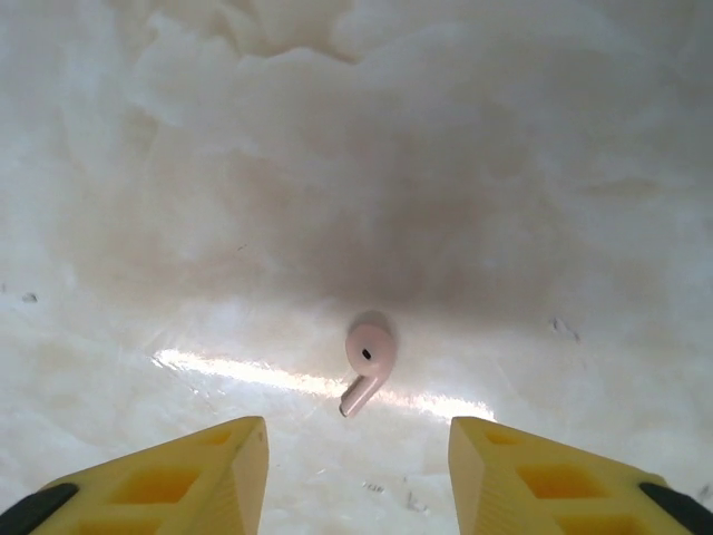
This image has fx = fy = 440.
The lateral offset of the earbud seen at (370, 344) from the gripper fingertips is 0.4 cm right.
Looking down the gripper's axis, the fingertips are behind the earbud seen at (370, 344) by 5.2 cm.
